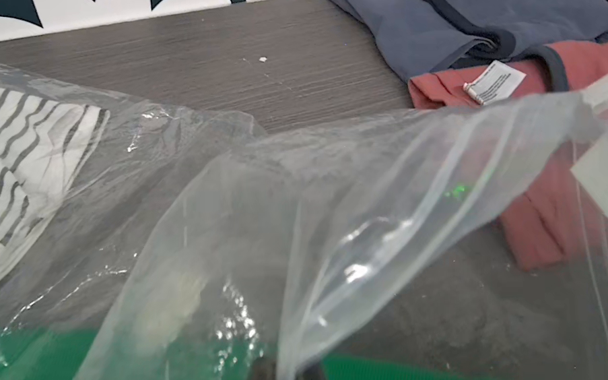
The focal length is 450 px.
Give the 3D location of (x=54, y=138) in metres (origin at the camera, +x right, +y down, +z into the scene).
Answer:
(-0.210, -0.041, 0.360)

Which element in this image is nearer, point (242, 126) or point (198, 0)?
point (242, 126)

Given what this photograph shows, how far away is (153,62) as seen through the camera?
447 mm

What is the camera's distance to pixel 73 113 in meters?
0.382

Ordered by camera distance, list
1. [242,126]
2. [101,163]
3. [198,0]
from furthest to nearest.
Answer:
[198,0] > [242,126] > [101,163]

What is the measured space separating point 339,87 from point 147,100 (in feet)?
0.620

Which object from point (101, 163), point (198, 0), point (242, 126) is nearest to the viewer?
point (101, 163)

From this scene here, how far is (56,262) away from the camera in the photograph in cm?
30.1

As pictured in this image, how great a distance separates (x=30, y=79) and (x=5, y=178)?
0.123 metres

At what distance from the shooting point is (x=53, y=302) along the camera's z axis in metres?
0.286

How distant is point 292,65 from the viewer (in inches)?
18.44

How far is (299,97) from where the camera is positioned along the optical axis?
1.429 feet

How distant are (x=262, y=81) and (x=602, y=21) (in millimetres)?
378

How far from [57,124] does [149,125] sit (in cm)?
7.7

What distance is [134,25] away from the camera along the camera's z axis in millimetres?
487

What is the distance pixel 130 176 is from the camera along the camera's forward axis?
35.2cm

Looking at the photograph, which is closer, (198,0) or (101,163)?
(101,163)

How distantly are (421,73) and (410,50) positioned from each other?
3.9 cm

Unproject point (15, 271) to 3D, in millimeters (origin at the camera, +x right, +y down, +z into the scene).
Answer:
(-192, 50, 294)

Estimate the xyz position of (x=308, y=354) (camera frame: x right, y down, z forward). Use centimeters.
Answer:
(0.0, 3.0, 9.5)

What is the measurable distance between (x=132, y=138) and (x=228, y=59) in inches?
5.53

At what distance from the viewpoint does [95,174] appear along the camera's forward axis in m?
0.348
